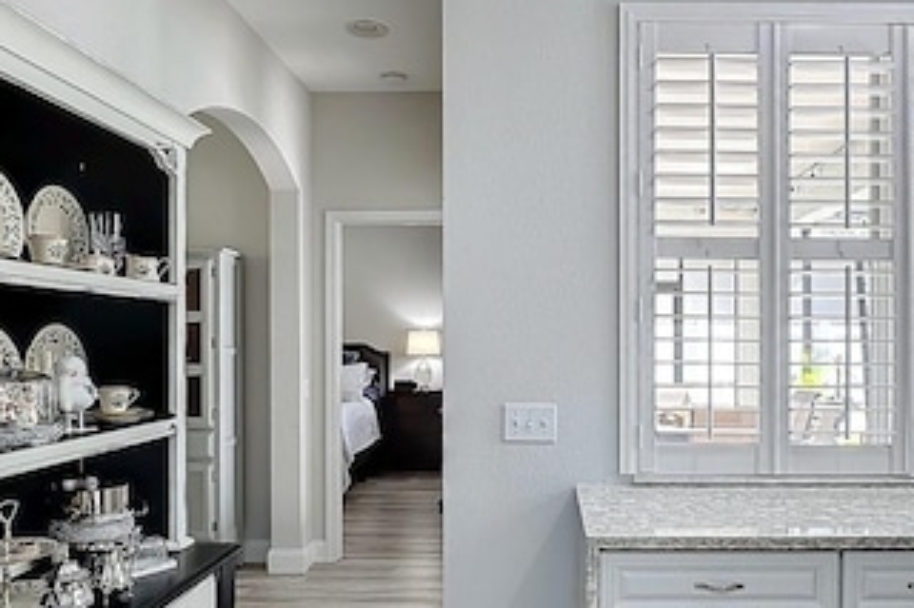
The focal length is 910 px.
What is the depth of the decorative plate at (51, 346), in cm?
247.3
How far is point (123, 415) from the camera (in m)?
2.382
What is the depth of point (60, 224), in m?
2.449
